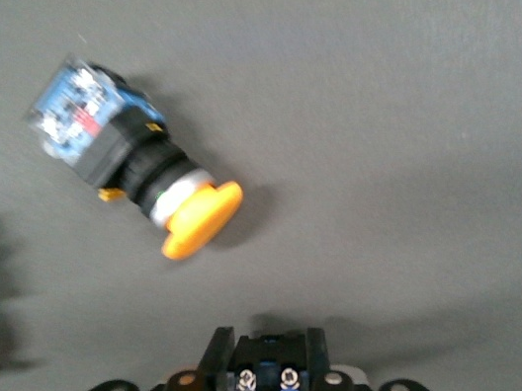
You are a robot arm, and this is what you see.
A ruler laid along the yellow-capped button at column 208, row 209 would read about 3.9 cm.
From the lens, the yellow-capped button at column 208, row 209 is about 14.0 cm away.
